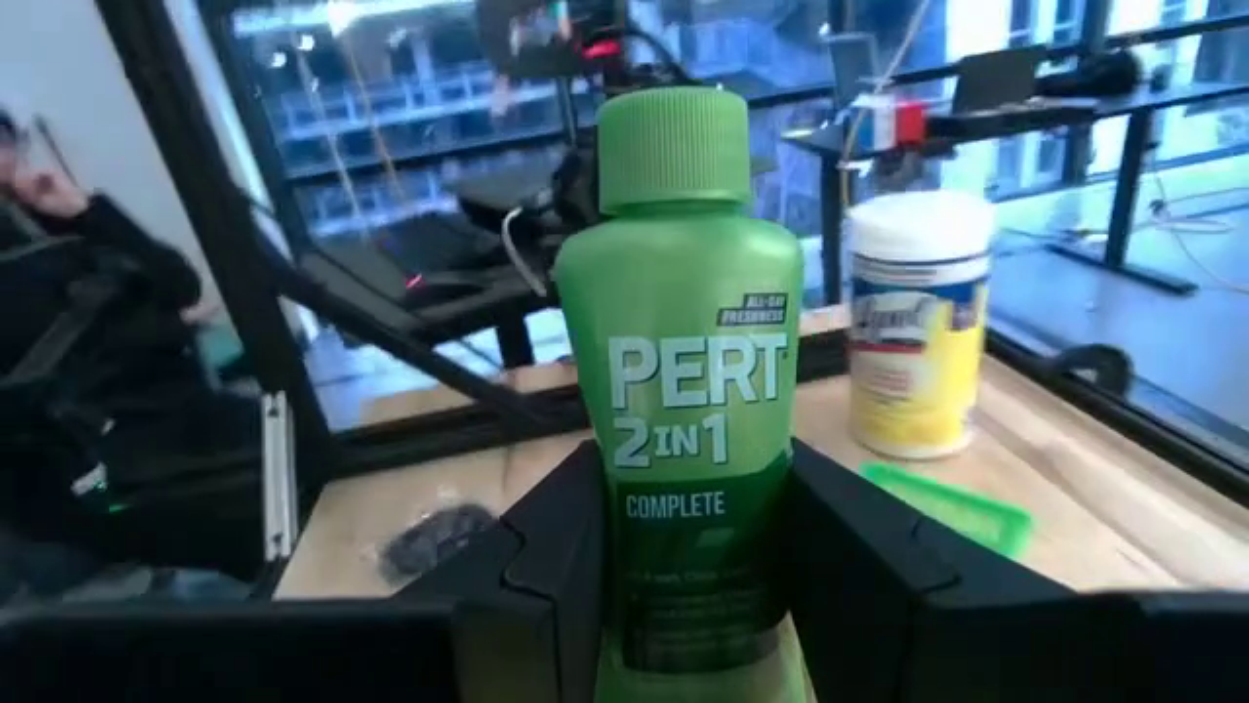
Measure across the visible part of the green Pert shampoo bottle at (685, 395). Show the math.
Real size ≈ 2.9 cm
Opposite edges: (585, 396), (793, 395)
Size in the image = √((793 − 585)² + (396 − 395)²) = 208 px
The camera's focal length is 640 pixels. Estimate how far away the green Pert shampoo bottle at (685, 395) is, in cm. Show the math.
Distance = focal length × real size / size in the image = 640 × 2.9 / 208 = 8.9 cm
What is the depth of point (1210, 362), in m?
2.07
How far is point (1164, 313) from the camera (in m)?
2.41
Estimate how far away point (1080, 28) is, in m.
3.40
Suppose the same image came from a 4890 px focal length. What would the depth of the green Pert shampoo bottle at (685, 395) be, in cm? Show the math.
Distance = focal length × real size / size in the image = 4890 × 2.9 / 208 = 68.2 cm
